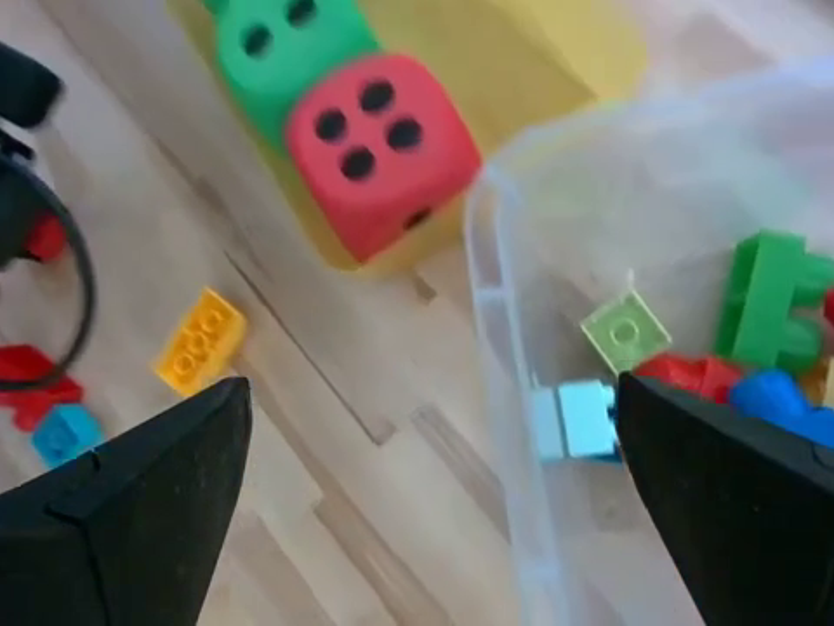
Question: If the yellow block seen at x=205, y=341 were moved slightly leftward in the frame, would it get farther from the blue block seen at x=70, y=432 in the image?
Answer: no

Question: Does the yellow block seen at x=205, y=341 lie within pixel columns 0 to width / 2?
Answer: yes

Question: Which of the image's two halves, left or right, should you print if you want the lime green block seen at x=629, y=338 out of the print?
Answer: left

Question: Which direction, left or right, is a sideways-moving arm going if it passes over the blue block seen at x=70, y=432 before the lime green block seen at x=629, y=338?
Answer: right

